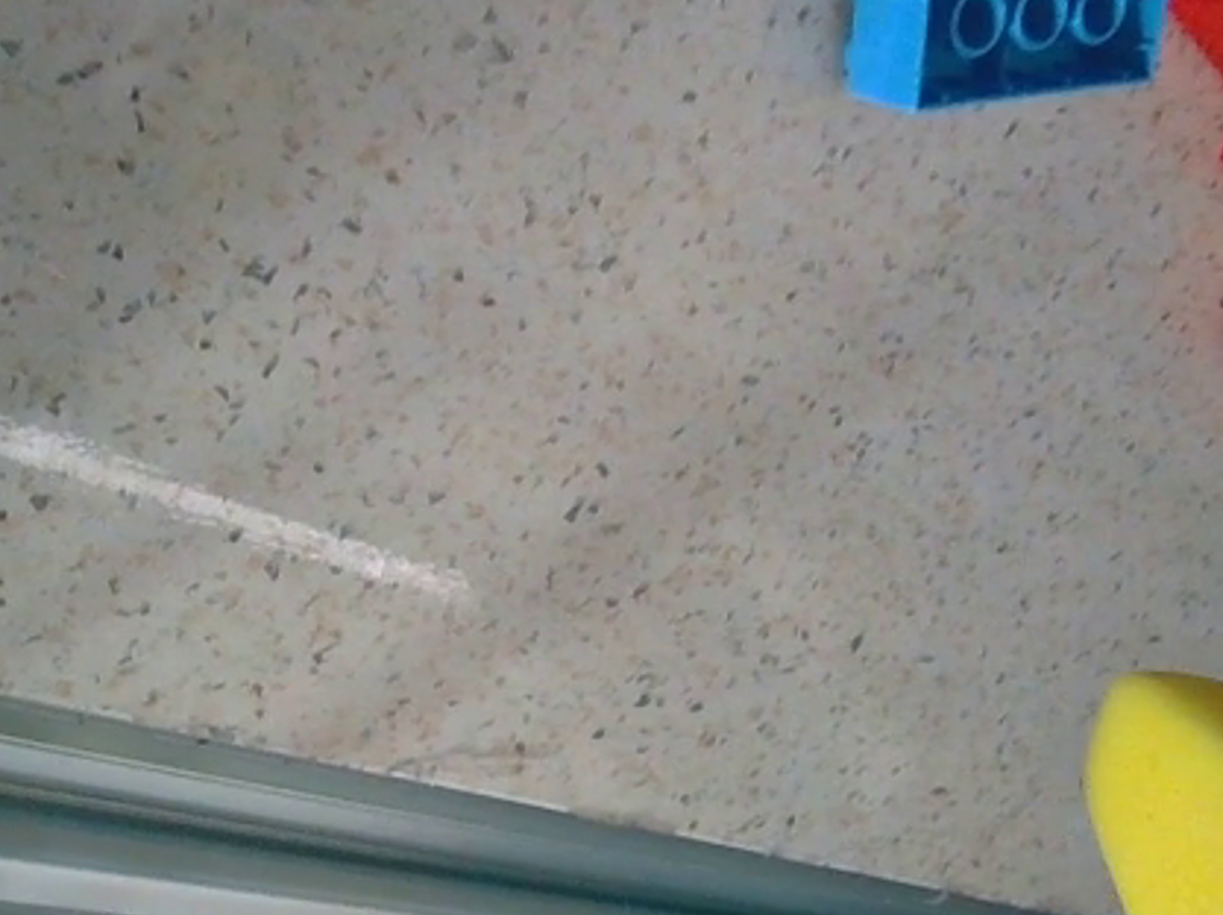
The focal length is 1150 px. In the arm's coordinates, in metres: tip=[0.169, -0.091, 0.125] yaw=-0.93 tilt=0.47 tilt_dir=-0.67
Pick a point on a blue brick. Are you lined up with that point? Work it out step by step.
Blue brick: pixel (969, 16)
Spot straight below the gripper: (218, 292)
Gap right in the image ≈ 0.140 m
Gap up in the image ≈ 0.040 m
Image right, in the arm's axes = (cos(yaw), sin(yaw)) = (cos(-0.93), sin(-0.93)) = (0.598, -0.802)
Image up, in the arm's axes = (-sin(yaw), cos(yaw)) = (0.802, 0.598)
Move = gap right × image right + gap up × image up = 0.140 × (0.598, -0.802) + 0.040 × (0.802, 0.598) = (0.116, -0.088) m
New position = tip + move = (0.169, -0.091) + (0.116, -0.088) = (0.285, -0.179) m
Distance to move = √(0.116² + (-0.088)²) = 0.146 m
Lined up (within 0.02 m)? 0.146 ≥ 0.02, so no
